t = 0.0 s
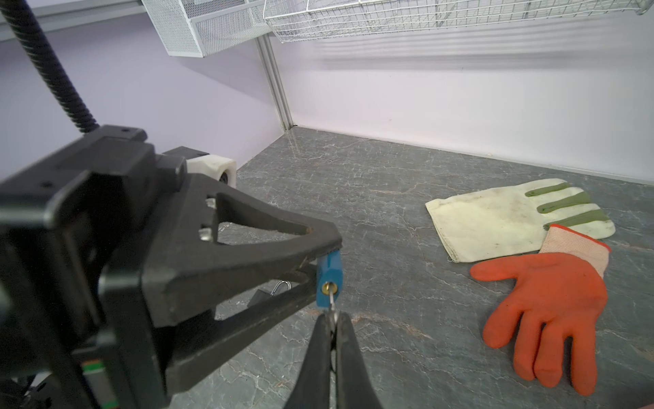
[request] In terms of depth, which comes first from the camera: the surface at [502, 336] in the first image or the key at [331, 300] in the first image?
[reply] The key at [331, 300] in the first image
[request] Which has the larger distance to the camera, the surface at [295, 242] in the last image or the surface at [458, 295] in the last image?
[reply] The surface at [458, 295] in the last image
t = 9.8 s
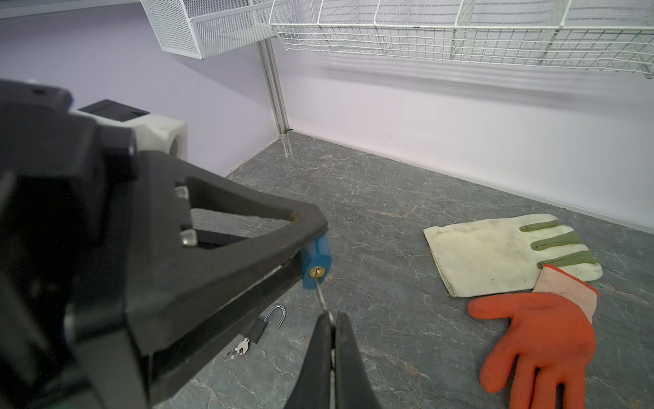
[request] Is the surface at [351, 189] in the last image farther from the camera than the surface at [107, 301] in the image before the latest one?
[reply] Yes
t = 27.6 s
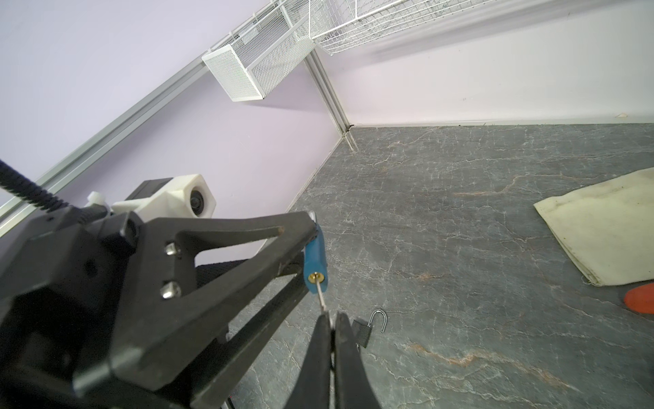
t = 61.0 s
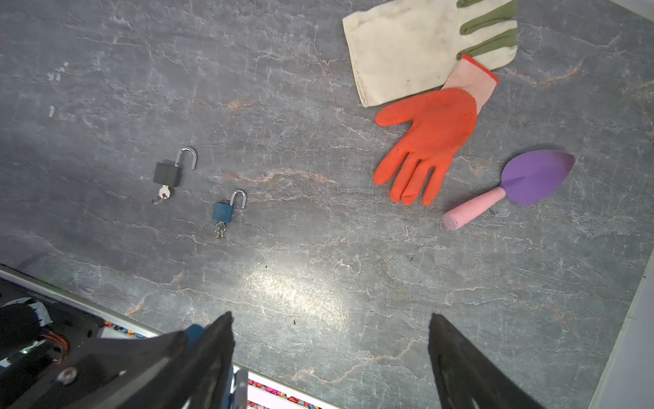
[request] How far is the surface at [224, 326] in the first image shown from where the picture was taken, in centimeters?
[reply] 9.6 cm
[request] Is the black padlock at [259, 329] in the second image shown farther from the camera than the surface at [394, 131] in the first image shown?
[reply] No
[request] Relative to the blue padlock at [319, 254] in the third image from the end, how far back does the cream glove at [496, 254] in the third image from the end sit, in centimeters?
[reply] 28.4 cm
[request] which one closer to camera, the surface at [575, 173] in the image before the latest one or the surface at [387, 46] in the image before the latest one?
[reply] The surface at [575, 173] in the image before the latest one
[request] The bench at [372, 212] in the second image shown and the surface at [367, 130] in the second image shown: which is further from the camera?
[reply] The surface at [367, 130] in the second image shown
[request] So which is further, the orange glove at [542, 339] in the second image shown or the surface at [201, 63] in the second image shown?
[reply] The surface at [201, 63] in the second image shown
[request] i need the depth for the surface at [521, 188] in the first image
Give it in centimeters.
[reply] 42.6 cm
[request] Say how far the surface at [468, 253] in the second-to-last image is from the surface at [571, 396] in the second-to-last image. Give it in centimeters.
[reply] 17.4 cm
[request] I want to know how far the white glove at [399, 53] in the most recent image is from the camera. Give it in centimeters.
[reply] 34.1 cm
